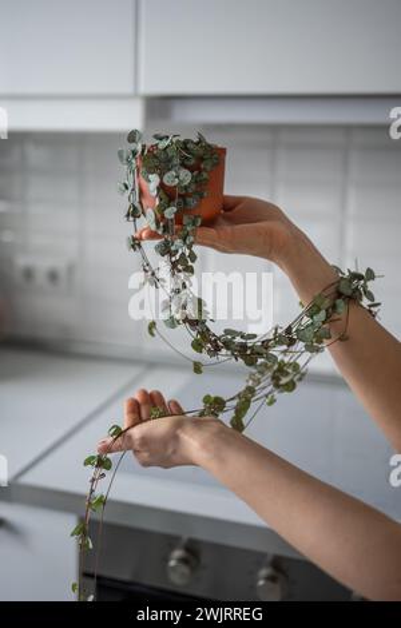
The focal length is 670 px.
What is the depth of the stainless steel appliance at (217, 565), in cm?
98.4
